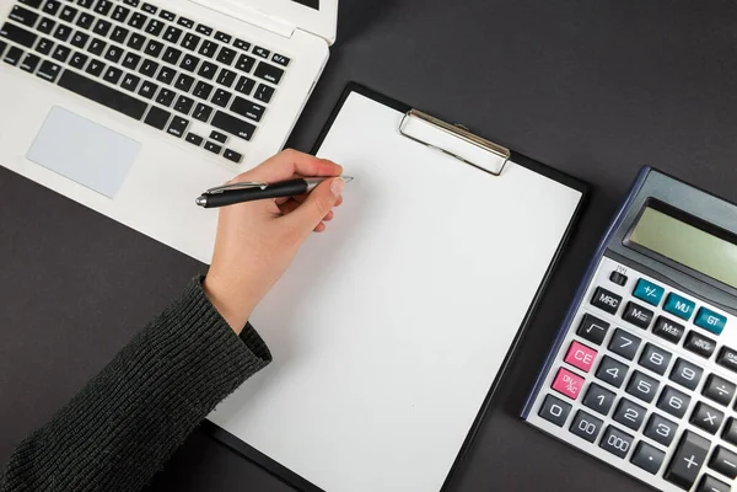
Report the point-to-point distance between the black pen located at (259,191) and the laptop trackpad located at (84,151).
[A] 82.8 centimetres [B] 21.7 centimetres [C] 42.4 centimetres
B
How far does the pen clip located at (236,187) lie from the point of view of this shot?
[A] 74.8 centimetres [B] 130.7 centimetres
A
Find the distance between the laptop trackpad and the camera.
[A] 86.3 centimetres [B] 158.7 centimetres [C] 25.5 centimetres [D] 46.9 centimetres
A
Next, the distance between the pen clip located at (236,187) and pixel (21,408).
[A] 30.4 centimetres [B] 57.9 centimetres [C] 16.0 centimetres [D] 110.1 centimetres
A
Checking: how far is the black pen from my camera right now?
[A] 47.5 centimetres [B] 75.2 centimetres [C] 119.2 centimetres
B
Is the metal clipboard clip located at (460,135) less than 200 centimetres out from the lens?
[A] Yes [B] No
A
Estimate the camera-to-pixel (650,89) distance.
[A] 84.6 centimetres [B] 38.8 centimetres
A
